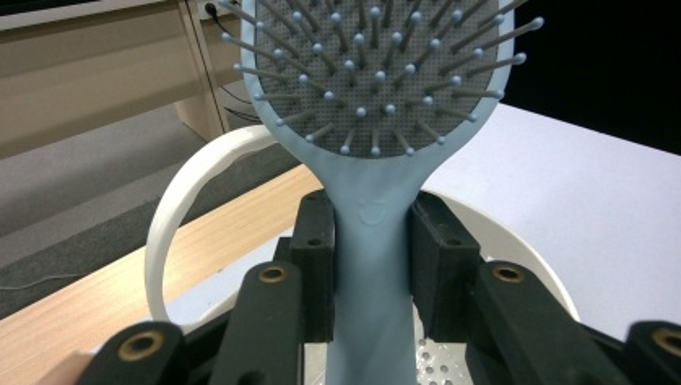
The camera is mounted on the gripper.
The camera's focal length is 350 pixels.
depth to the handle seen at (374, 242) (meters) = 0.093
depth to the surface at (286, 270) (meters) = 0.072
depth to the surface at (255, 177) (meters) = 1.564
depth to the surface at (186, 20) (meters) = 1.302
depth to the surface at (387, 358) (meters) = 0.096
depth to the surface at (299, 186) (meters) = 0.392
